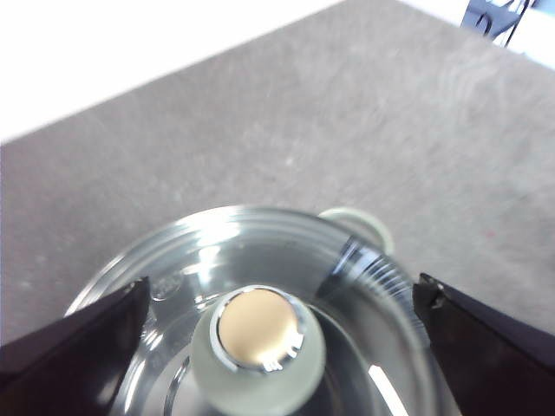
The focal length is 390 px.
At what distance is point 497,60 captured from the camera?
744 millimetres

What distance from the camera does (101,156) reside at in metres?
0.528

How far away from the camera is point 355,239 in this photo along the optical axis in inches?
12.04

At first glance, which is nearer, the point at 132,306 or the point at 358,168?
the point at 132,306

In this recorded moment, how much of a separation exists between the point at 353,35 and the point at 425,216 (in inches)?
17.95

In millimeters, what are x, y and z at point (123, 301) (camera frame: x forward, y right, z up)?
(110, -45, -26)

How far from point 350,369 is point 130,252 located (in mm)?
197

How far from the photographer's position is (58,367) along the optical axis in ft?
0.279

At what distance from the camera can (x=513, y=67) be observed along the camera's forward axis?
73.0 centimetres

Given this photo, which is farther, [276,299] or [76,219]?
[76,219]

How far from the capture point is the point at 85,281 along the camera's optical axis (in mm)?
412

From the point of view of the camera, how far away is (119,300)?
0.110 metres

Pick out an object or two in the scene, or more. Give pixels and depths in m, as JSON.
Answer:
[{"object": "knob", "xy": [257, 347], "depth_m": 0.188}]

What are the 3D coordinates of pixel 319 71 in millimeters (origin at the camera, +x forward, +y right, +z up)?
(691, 63, 240)

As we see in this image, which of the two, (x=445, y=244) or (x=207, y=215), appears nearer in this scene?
(x=207, y=215)

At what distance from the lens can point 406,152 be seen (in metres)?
0.568

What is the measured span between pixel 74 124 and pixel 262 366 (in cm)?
51.5
